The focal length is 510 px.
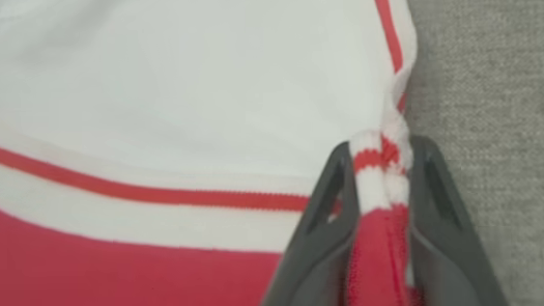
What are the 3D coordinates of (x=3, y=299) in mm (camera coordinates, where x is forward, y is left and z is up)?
(117, 53, -29)

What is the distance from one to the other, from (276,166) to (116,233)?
0.118 feet

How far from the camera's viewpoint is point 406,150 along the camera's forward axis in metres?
0.093

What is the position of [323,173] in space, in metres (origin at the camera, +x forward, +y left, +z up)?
(0.093, -0.009, -0.004)

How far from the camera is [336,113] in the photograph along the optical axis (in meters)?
0.108

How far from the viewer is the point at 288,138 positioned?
11.1cm

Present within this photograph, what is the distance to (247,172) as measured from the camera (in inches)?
4.39

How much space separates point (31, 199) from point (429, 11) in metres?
0.102

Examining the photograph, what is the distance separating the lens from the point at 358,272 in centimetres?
8.0

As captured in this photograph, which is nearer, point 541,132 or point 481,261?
point 481,261

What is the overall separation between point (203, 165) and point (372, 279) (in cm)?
5.1

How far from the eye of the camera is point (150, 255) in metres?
0.110

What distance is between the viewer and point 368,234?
0.083 metres

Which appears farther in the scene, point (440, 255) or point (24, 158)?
point (24, 158)

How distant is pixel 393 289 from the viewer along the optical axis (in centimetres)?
7.7

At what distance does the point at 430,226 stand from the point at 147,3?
0.345 ft

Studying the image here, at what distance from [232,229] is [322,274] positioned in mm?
35

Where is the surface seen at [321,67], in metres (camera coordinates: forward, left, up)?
(0.115, -0.011, 0.019)

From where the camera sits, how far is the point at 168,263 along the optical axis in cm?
10.7

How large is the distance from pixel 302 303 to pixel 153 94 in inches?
3.01

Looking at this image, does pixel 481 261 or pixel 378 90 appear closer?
pixel 481 261

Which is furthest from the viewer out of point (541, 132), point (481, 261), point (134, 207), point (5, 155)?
point (5, 155)

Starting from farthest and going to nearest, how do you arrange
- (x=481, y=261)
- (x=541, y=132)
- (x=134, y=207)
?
1. (x=134, y=207)
2. (x=541, y=132)
3. (x=481, y=261)
